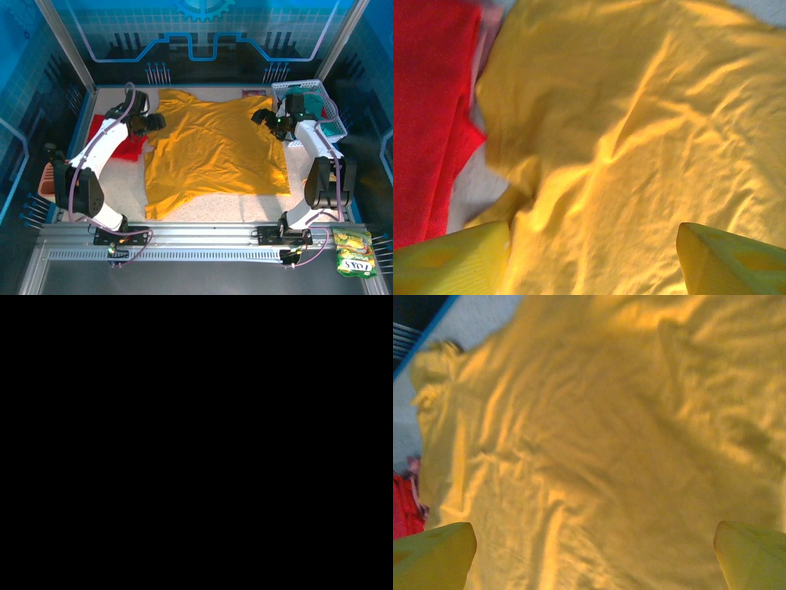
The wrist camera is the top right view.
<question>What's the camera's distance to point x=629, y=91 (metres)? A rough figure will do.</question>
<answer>About 0.28 metres from the camera.</answer>
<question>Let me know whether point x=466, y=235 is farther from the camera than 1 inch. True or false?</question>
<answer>True</answer>
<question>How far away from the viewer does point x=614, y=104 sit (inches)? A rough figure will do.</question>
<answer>Somewhere near 11 inches.</answer>
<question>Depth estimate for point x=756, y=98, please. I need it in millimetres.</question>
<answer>Depth: 337 millimetres.</answer>
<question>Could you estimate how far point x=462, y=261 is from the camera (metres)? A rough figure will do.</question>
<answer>The camera is 0.06 metres from point x=462, y=261.</answer>
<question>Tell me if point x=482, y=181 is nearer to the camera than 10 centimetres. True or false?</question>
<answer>False</answer>
